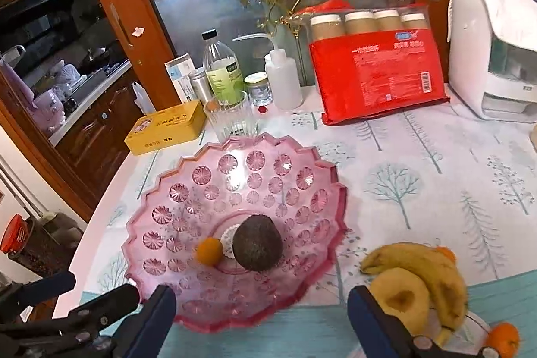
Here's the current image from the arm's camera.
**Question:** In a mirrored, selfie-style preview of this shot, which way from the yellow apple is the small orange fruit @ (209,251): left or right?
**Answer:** Right

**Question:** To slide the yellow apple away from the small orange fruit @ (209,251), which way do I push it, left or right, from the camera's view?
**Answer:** Right

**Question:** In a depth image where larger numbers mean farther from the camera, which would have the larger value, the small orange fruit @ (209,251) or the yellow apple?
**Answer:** The small orange fruit

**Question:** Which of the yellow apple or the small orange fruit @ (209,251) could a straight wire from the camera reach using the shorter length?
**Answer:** The yellow apple

